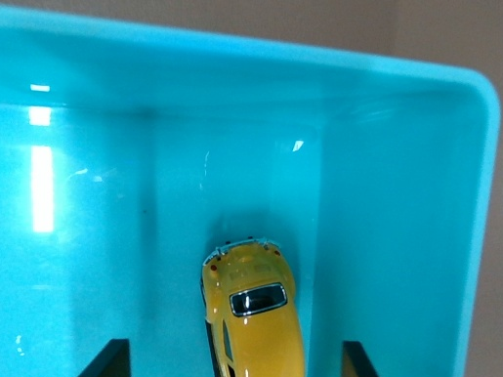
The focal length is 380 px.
Tell me the distance between the camera and the car.
Answer: 17.5 centimetres
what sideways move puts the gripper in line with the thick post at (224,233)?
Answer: not in this picture
